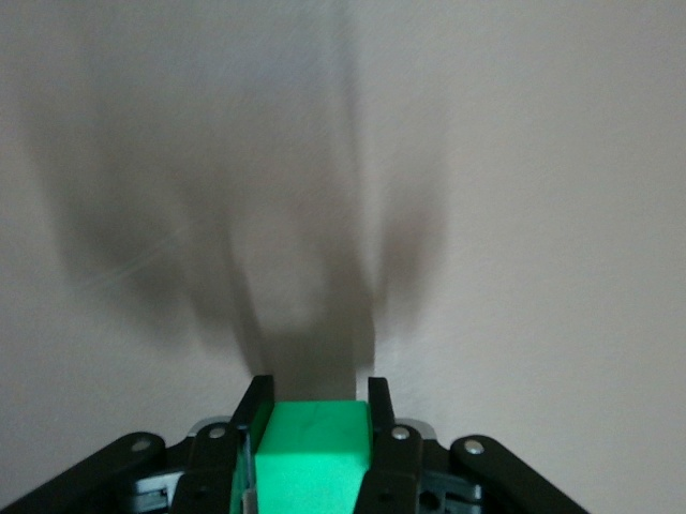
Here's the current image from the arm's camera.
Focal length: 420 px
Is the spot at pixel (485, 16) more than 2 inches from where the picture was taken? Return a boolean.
true
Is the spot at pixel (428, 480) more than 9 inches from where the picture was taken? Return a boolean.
false
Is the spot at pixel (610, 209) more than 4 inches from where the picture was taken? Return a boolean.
true
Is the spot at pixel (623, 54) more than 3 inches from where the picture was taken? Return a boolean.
true
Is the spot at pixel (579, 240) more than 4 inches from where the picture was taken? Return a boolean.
true
